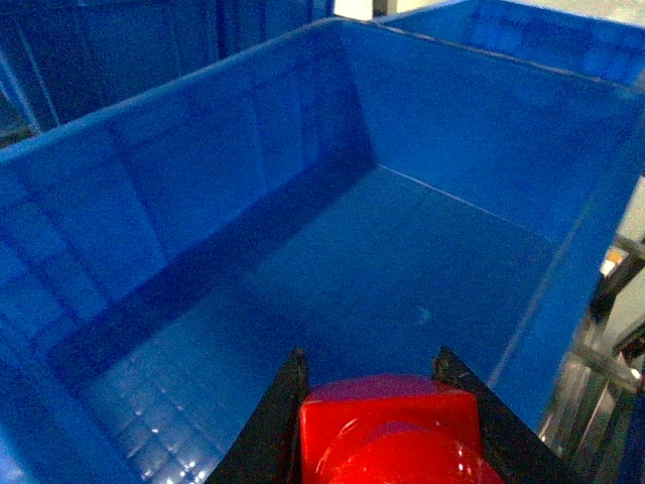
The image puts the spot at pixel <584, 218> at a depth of 20.8 cm.
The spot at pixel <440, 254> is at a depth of 41.0 cm.
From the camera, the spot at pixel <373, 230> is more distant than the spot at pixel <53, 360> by 10.8 cm.
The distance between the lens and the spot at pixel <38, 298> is 30.7 cm.
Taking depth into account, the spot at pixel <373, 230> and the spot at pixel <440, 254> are 7.5 cm apart.
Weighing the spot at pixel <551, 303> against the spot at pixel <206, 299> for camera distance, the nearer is the spot at pixel <551, 303>.
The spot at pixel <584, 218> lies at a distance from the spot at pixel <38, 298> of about 36.9 cm.
